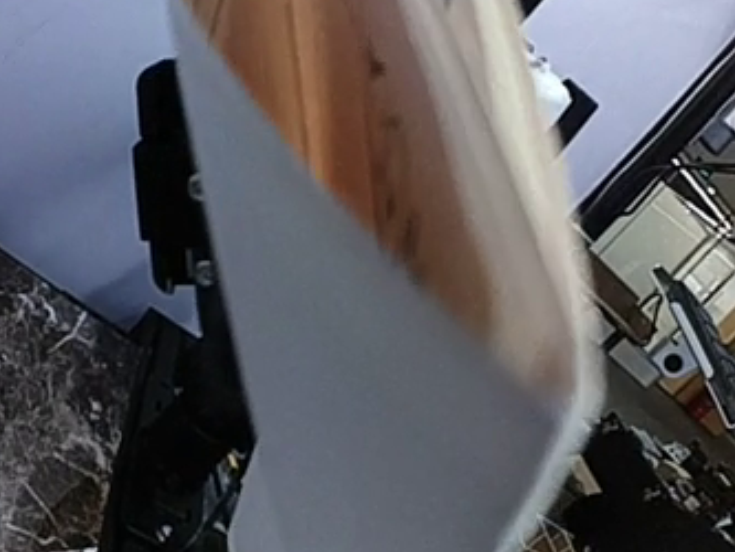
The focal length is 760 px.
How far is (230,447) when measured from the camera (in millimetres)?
562

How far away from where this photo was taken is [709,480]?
139.81 inches

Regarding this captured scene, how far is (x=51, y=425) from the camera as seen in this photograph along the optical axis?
53.8 cm

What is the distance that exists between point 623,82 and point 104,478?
605 mm

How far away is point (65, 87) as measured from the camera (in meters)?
0.661

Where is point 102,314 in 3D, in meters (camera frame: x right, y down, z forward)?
(-0.280, 0.042, 0.769)

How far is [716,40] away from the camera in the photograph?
0.714 meters

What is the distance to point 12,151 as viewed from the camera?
0.681 meters

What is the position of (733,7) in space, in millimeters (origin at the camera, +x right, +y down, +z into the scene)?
(387, -277, 698)

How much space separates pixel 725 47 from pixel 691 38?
4.4cm

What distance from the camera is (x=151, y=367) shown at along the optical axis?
696 mm

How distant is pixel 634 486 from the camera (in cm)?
332.0

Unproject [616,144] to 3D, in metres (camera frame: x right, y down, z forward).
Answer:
(0.260, -0.135, 0.753)

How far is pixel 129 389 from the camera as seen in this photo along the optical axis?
64.7 centimetres
